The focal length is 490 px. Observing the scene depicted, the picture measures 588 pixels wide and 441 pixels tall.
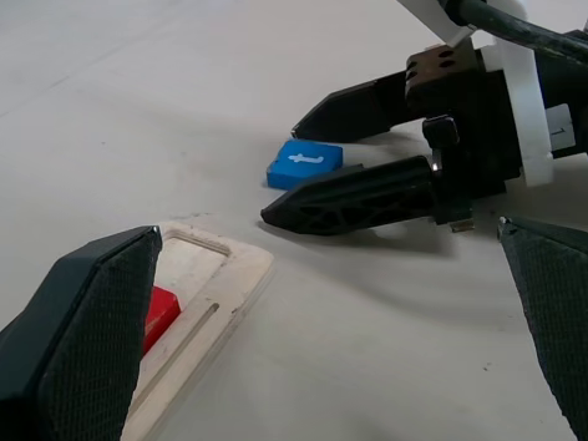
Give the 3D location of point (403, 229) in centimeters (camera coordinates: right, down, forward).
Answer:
(4.5, 0.4, 20.6)

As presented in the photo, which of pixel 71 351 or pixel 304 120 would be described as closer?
pixel 71 351

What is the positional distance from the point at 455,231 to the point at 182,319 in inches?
4.41

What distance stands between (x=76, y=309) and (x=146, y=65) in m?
0.33

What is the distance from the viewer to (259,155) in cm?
25.6

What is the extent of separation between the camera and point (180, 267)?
19.5cm

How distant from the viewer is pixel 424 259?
0.630 ft

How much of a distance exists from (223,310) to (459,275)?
8.8cm

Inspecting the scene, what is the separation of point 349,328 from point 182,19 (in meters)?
0.36

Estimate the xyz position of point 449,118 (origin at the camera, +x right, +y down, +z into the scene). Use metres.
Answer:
(0.056, -0.037, 0.179)

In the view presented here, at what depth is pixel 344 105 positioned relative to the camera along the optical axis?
25.2 centimetres

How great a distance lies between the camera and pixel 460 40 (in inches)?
6.52

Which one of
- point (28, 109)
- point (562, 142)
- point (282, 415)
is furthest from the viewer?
point (28, 109)

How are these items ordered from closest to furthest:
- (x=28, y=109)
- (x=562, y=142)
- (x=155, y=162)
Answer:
(x=562, y=142)
(x=155, y=162)
(x=28, y=109)

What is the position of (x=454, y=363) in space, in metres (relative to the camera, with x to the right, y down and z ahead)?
(0.051, 0.045, 0.156)

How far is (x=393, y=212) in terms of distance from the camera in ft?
0.63

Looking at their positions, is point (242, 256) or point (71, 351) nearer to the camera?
point (71, 351)

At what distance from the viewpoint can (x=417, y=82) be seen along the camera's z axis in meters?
0.18

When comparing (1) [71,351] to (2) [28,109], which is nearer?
(1) [71,351]

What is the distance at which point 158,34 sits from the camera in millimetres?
410

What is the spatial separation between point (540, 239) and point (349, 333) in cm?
9.2

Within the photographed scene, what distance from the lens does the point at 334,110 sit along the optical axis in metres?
0.25

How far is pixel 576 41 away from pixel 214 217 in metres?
0.15
